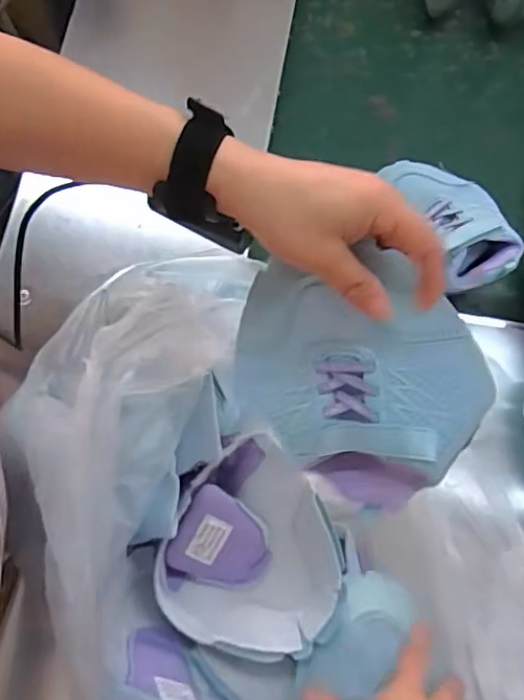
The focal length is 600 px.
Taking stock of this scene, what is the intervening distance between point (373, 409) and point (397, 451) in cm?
3.0

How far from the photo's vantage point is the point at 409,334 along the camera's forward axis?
0.354m

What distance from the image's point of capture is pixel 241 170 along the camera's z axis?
300mm

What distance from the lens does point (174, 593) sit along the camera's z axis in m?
0.517

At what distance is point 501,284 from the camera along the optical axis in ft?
2.152

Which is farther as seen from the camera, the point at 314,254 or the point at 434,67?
the point at 434,67

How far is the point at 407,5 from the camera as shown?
0.671 m

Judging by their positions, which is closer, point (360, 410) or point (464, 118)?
point (360, 410)

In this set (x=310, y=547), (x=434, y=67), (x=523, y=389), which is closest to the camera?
(x=310, y=547)

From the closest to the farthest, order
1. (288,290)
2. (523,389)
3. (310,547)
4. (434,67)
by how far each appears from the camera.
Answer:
1. (288,290)
2. (310,547)
3. (523,389)
4. (434,67)

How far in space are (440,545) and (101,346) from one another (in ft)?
1.190

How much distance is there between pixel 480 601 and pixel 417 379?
0.244 m

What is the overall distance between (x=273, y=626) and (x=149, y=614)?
104 millimetres

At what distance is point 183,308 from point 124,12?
0.522 meters

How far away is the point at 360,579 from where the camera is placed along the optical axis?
52.7cm

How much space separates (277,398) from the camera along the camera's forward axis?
1.329 feet

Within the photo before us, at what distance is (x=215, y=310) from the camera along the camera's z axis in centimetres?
46.6

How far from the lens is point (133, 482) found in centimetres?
41.7

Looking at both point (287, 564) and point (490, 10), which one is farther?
point (490, 10)

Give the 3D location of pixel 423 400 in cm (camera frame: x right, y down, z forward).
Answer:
(9.4, 2.6, 36.5)

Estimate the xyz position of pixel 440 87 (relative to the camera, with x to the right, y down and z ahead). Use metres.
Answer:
(0.209, -0.308, 0.668)

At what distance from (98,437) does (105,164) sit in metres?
0.181

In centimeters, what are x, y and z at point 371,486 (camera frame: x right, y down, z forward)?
(6.8, 8.1, 40.1)
